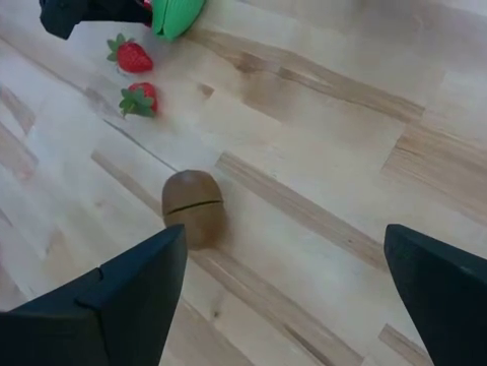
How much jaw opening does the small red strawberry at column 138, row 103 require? 3.2 centimeters
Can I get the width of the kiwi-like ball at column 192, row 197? 4.7 centimeters
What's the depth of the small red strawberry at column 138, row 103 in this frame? 32.0 centimeters
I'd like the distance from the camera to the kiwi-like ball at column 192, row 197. 25.4 centimeters
